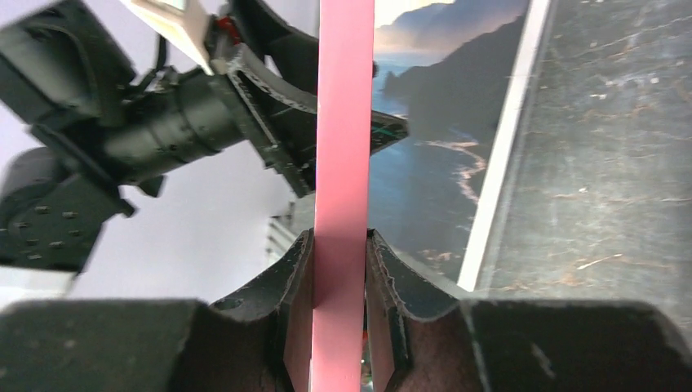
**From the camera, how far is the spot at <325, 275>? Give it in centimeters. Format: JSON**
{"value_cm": 13.6}

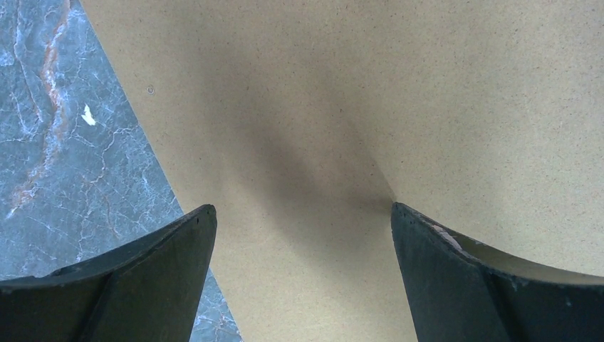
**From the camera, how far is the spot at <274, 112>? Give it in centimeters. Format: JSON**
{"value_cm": 14.6}

